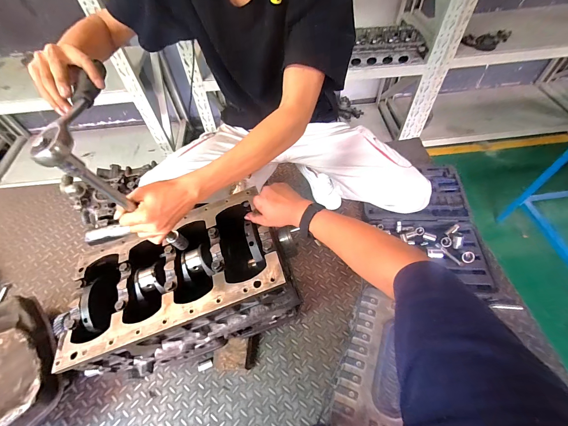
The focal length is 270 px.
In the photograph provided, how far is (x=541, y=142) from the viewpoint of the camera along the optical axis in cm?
163.0

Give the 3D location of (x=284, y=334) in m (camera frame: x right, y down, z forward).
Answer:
(0.001, 0.367, 0.816)

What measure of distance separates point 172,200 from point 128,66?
1259 millimetres

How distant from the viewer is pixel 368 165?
2.579 ft

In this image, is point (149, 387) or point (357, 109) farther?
point (357, 109)

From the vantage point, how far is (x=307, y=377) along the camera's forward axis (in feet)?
2.454

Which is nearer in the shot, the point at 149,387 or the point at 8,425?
the point at 8,425

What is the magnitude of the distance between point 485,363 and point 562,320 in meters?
1.586

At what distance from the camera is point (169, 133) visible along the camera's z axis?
185.5 cm

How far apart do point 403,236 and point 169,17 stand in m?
0.901

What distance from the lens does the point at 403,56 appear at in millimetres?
1430

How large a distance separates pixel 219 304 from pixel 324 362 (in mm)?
434

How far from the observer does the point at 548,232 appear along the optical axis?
135.0 centimetres

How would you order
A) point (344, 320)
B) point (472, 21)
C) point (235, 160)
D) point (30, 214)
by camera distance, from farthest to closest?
point (472, 21) > point (30, 214) > point (344, 320) > point (235, 160)

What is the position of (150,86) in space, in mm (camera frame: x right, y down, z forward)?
(-840, -793, 1698)

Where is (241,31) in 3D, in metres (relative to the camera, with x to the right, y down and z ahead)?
(-0.089, -0.381, 0.566)

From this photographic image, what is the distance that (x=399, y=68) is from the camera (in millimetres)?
1487

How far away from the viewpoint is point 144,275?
1.902 ft

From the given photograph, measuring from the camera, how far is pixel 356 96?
6.835 feet

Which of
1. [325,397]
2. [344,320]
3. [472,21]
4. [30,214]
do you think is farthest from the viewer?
[472,21]

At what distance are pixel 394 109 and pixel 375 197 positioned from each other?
1697 millimetres

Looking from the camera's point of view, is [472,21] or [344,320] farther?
[472,21]

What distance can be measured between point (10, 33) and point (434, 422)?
6.840 ft
